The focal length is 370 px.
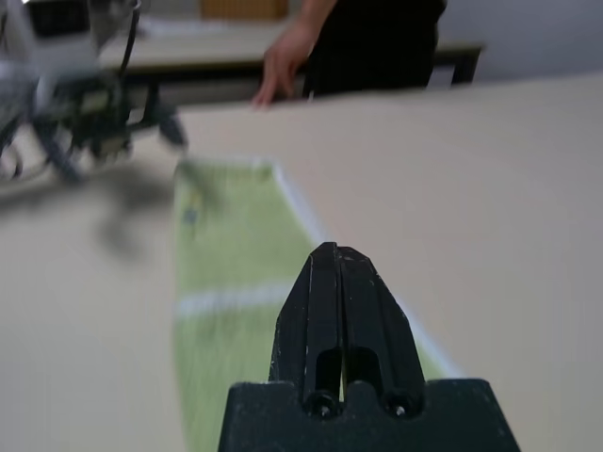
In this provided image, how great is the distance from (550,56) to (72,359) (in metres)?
1.252

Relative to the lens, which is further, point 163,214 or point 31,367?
point 163,214

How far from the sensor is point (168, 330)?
23.0 centimetres

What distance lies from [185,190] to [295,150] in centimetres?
15.8

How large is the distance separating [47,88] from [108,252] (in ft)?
0.413

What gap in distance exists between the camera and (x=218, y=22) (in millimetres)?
1292

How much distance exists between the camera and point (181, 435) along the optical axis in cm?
17.7

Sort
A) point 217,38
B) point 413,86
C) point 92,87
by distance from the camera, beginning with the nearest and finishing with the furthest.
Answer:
point 92,87
point 413,86
point 217,38

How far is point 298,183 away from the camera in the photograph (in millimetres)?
386

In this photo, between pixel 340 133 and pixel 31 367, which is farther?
pixel 340 133

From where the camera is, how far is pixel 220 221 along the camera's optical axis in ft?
1.031

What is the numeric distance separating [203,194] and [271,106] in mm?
304

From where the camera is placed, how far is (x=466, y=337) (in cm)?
22.8

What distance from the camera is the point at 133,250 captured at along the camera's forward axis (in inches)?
11.62

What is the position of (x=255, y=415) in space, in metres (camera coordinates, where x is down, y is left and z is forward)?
(0.031, 0.007, 0.061)

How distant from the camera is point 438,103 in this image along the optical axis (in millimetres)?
637

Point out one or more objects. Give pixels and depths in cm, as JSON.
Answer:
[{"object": "towel", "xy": [226, 264], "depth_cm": 27.0}]

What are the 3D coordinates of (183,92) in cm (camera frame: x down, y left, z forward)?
(-29.5, 25.4, 82.3)
